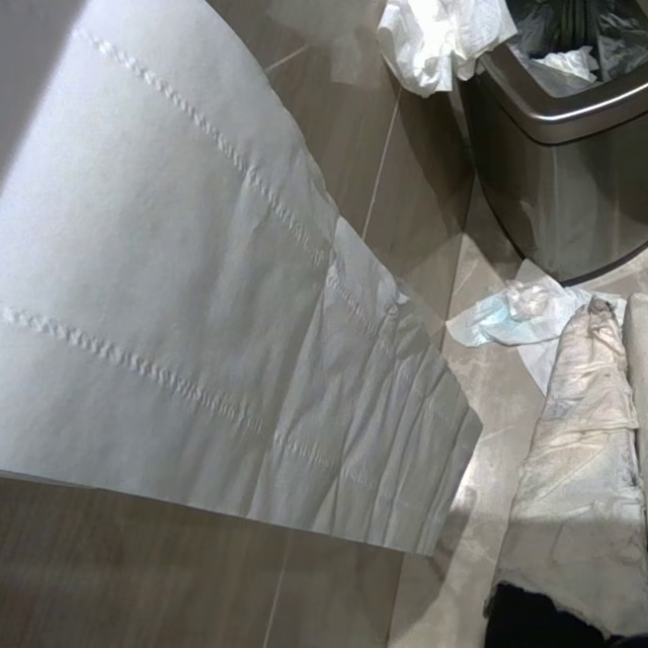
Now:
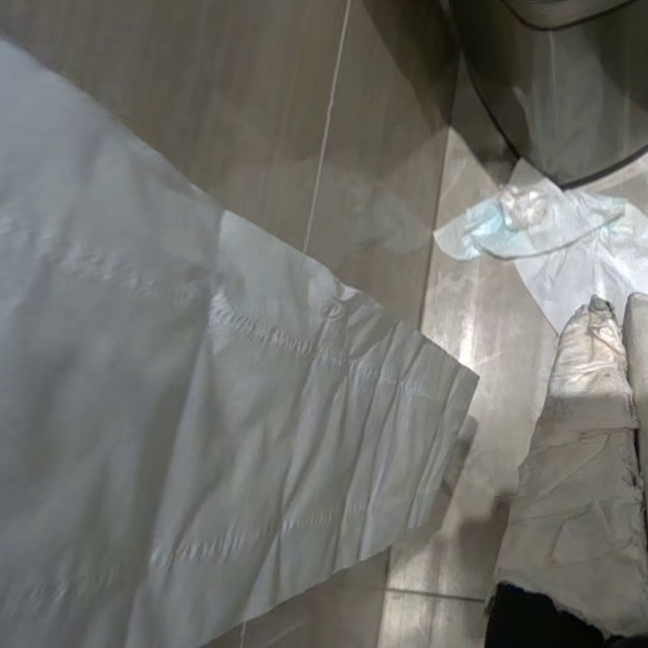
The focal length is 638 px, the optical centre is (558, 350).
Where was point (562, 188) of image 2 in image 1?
[562, 284]
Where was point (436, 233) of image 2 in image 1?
[448, 323]
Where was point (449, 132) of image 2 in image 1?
[463, 237]
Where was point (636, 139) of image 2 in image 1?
[626, 245]
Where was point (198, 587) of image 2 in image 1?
[292, 477]
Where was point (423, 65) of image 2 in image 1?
[445, 180]
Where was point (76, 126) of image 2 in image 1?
[288, 136]
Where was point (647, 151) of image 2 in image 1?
[636, 255]
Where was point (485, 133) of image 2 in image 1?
[494, 239]
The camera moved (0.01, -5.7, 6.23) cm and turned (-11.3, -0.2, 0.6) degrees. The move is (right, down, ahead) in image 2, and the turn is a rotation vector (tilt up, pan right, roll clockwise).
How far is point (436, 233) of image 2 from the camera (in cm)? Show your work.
Match in image 1: (448, 323)
Lens distortion: small
Without the rotation = (448, 323) rotated by (11.3, 0.2, -0.6) degrees = (446, 195)
Shift in y = 195 − 233 = -38 px
Pixels from centre = 195 − 350 = -155 px
Depth = (focal length × move down − pixels from centre × move ahead) ÷ shift = (638 × (-5.7) − (-155) × 6.23) ÷ (-38) = (-3636.6 − (-965.65)) ÷ (-38) = -2670.95 ÷ (-38) = 70.3 cm
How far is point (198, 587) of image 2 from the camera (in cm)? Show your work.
Match in image 1: (292, 477)
Lens distortion: small
Without the rotation = (292, 477) rotated by (11.3, 0.2, -0.6) degrees = (300, 352)
Shift in y = 352 − 587 = -235 px
Pixels from centre = 352 − 350 = 2 px
Depth = (focal length × move down − pixels from centre × move ahead) ÷ shift = (638 × (-5.7) − 2 × 6.23) ÷ (-235) = (-3636.6 − 12.46) ÷ (-235) = -3649.06 ÷ (-235) = 15.5 cm
